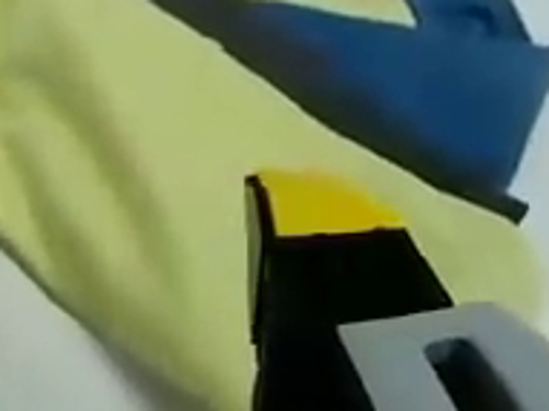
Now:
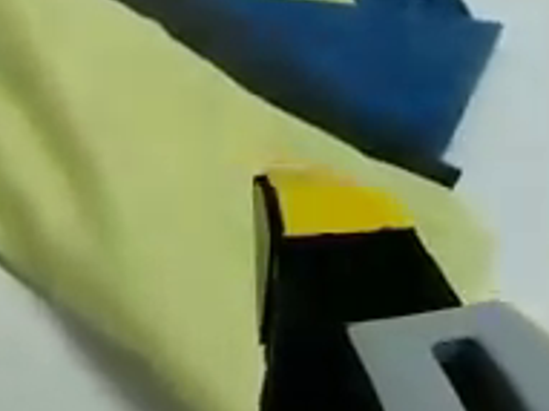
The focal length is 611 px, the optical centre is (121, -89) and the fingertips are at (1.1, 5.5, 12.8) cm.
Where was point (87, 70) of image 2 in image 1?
[142, 91]
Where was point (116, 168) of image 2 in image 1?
[177, 202]
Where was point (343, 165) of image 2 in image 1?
[369, 178]
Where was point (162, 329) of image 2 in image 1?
[221, 369]
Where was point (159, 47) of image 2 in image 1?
[217, 67]
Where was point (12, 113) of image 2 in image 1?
[63, 135]
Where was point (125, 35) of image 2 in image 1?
[181, 54]
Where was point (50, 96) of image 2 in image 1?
[104, 119]
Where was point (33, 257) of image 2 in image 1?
[88, 294]
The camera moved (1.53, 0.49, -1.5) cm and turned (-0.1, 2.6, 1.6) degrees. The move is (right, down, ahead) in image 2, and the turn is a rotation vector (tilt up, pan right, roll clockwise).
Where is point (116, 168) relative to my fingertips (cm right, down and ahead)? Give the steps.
In image 1: (177, 202)
Lens distortion: too large to triangulate
Depth by eye ≈ 20.1 cm
Right of the camera ≈ -0.2 cm
Down from the camera ≈ 9.0 cm
From the fingertips = (right, down, depth) − fingertips = (-0.2, 9.0, 20.1) − (1.1, 5.5, 12.8) = (-1.3, 3.5, 7.3) cm
Would the fingertips close on that exact spot? no
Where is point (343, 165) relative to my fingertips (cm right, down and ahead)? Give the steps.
In image 1: (369, 178)
Lens distortion: too large to triangulate
Depth by eye ≈ 21.1 cm
Right of the camera ≈ 8.6 cm
Down from the camera ≈ 9.9 cm
From the fingertips = (right, down, depth) − fingertips = (8.6, 9.9, 21.1) − (1.1, 5.5, 12.8) = (7.5, 4.4, 8.3) cm
Would the fingertips close on that exact spot? no
